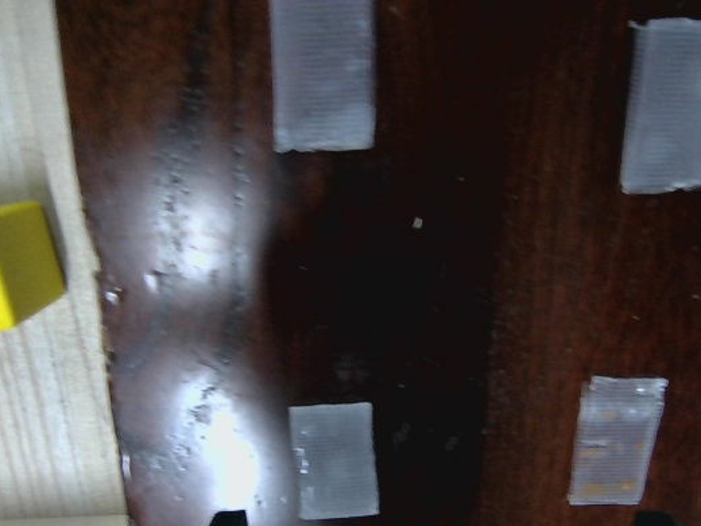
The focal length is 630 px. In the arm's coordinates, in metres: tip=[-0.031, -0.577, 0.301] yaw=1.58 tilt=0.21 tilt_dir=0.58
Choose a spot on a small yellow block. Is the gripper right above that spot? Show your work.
Small yellow block: at (2, 275)
Going straight down, the gripper lands at: (393, 345)
Offset right in the image ≈ -0.154 m
Offset up in the image ≈ 0.022 m
Image right, in the arm's axes = (cos(yaw), sin(yaw)) = (cos(1.58), sin(1.58)) = (-0.009, 1.000)
Image up, in the arm's axes = (-sin(yaw), cos(yaw)) = (-1.000, -0.009)
Move = offset right × image right + offset up × image up = -0.154 × (-0.009, 1.000) + 0.022 × (-1.000, -0.009) = (-0.021, -0.154) m
Target = tip + move = (-0.031, -0.577) + (-0.021, -0.154) = (-0.052, -0.731) m
Length of the move = √((-0.021)² + (-0.154)²) = 0.155 m
Lined up (within 0.02 m)? 0.155 ≥ 0.02, so no
